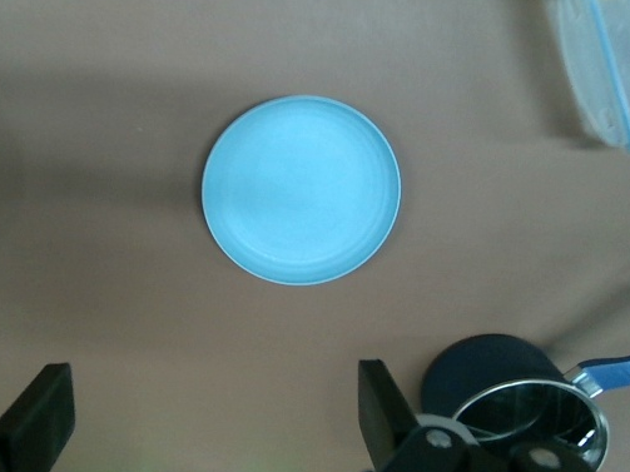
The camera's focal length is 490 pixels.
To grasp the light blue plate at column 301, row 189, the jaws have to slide right.
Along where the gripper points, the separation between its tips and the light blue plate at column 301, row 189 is thirty-five centimetres.
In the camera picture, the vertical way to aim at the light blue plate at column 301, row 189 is up.
